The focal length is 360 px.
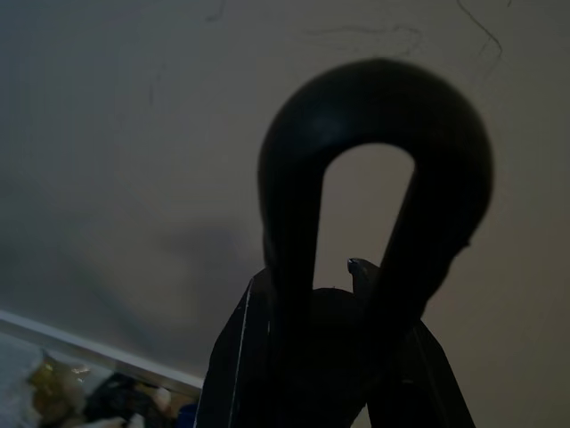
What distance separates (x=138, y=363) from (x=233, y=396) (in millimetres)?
608

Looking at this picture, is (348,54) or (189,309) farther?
(189,309)

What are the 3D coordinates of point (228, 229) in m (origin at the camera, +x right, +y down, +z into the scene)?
(-0.049, 0.017, 0.322)

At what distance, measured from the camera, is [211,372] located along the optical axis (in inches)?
2.67

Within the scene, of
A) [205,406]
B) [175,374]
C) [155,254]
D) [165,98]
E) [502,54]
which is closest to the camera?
[205,406]

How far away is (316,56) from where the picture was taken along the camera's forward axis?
0.21m

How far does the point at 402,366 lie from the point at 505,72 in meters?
0.19

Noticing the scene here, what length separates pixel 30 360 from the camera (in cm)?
63.4

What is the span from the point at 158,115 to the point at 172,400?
0.51 meters

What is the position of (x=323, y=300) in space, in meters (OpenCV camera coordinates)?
(0.009, 0.020, 0.080)

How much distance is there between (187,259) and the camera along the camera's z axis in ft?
1.21

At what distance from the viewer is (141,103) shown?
270 millimetres

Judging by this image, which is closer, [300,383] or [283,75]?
[300,383]

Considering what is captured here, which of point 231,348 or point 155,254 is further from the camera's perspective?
point 155,254

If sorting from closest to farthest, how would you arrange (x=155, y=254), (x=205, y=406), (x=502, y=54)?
(x=205, y=406), (x=502, y=54), (x=155, y=254)

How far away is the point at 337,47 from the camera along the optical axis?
20.7 cm

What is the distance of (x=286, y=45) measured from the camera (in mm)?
215

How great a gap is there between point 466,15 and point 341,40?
0.210 feet

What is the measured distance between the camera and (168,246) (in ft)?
1.20

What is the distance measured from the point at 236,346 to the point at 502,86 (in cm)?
20.1

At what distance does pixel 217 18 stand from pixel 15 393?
700 mm

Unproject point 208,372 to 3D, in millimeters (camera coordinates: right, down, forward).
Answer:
(-14, 31, 68)

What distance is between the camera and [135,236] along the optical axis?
14.63 inches
